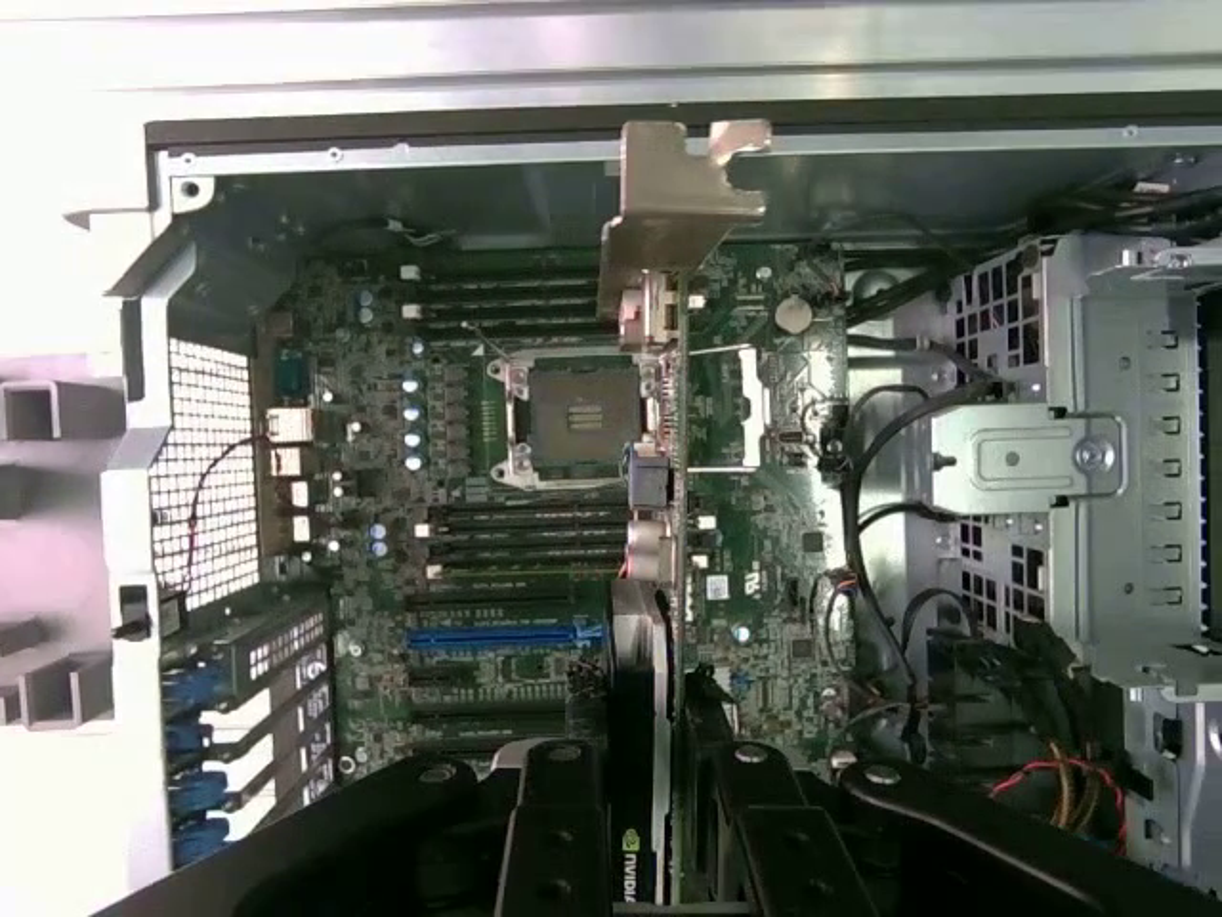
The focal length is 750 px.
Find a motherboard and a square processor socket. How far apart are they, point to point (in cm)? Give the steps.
Motherboard: at (461, 409), depth ~ 40.1 cm
Square processor socket: at (583, 411), depth ~ 40.4 cm
Gap across the image ~ 6.5 cm
Depth gap = 40.4 - 40.1 = 0.3 cm
Straight-line distance = sqrt(gap across the image**2 + depth gap**2) = sqrt(6.5**2 + 0.3**2) = 6.5 cm
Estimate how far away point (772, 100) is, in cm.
25.3
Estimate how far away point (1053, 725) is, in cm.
33.1
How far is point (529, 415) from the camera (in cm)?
40.3
